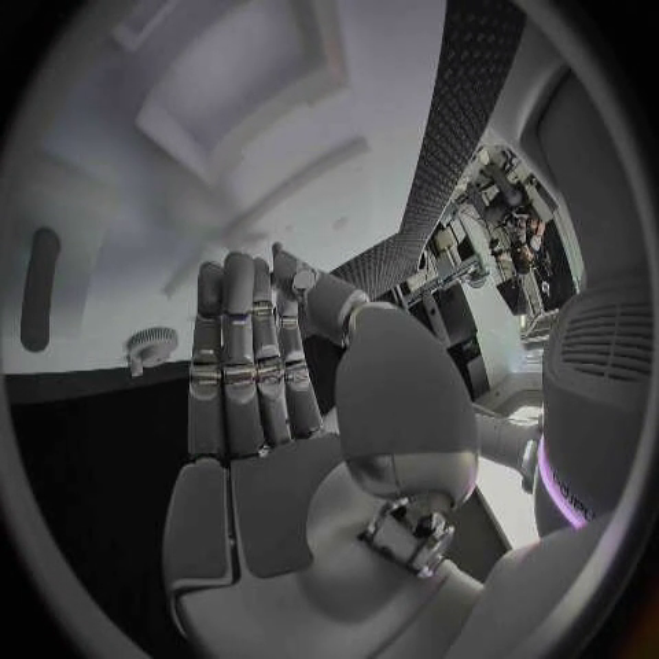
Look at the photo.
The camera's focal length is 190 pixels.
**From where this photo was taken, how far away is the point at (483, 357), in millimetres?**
about 2360 millimetres

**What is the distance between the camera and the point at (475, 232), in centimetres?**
about 222.9 centimetres

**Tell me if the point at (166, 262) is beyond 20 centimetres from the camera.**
no

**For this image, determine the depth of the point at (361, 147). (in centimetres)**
about 9.6 centimetres

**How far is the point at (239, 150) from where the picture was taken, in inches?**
about 2.7 inches

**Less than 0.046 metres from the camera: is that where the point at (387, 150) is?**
no

